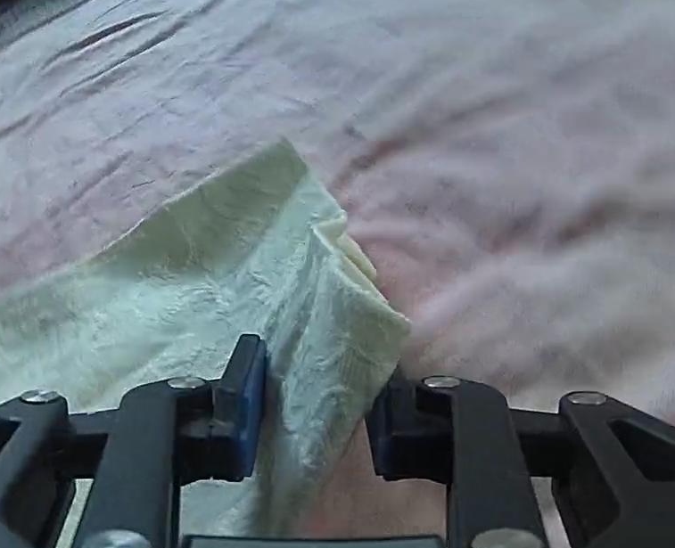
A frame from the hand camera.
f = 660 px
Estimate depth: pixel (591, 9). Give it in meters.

Pixel (591, 9) sits about 0.262 m away.

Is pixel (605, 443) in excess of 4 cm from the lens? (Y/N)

Y

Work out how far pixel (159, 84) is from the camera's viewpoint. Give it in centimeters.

Looks like 36.9 cm.

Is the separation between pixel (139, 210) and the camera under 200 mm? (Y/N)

N

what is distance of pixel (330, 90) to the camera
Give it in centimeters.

28.7 cm, roughly.

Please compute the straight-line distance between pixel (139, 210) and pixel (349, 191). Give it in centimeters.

Close to 9.5 cm.

